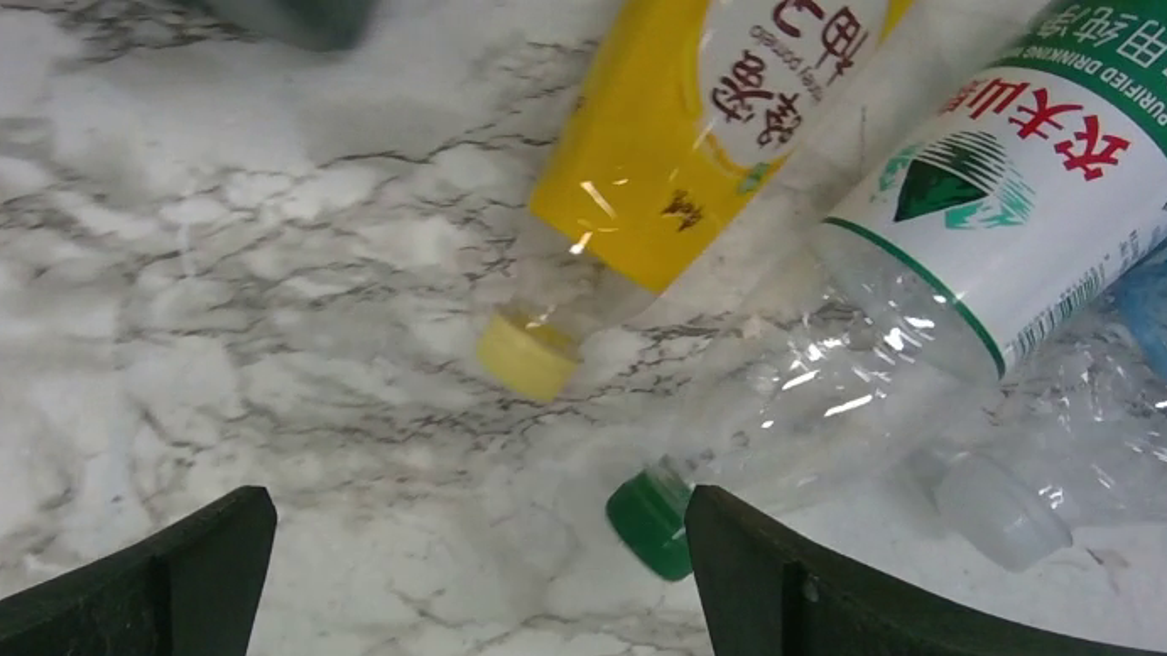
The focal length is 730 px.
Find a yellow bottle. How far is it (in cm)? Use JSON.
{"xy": [715, 75], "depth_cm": 17.3}
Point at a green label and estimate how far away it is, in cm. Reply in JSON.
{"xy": [1132, 49], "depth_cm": 16.3}
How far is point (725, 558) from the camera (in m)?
0.124
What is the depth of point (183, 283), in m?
0.255
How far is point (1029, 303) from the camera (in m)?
0.171
